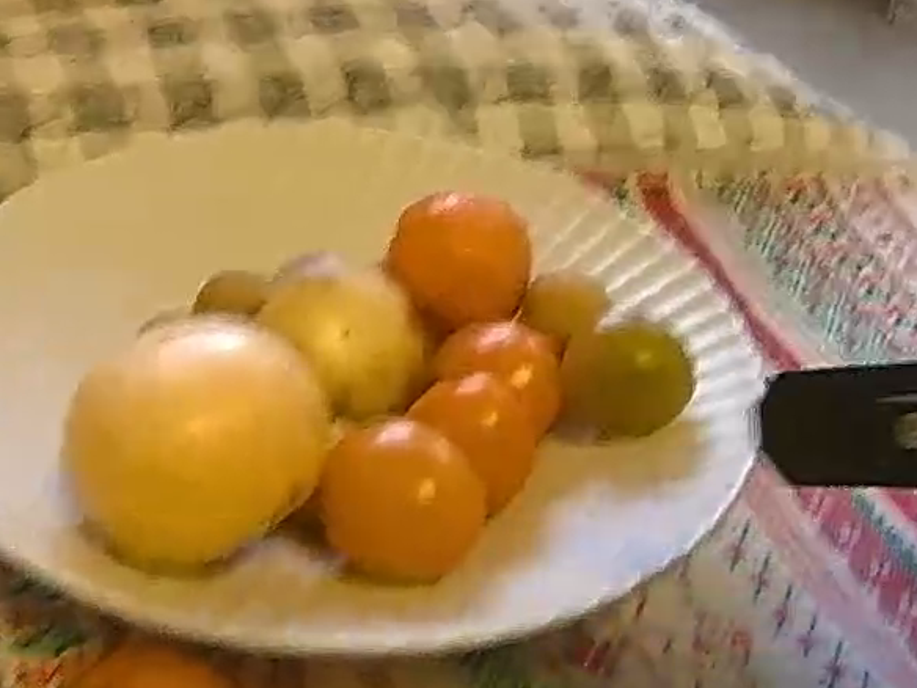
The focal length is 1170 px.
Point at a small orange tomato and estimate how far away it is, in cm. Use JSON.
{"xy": [507, 351], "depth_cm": 28.2}
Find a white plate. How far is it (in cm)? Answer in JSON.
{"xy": [88, 252], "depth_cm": 32.5}
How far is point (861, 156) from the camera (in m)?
0.466
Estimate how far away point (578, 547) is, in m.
0.252
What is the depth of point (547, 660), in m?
0.266
